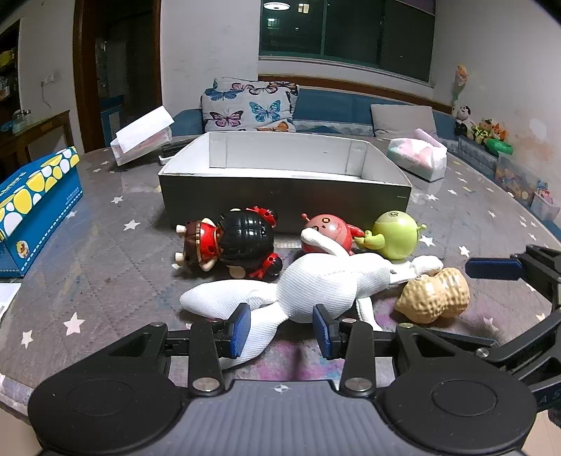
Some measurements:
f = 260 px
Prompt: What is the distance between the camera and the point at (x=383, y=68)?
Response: 228.5cm

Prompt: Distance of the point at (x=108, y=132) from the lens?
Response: 244.6cm

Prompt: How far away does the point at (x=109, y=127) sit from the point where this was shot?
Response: 246.3cm

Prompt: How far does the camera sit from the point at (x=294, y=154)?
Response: 42.6cm

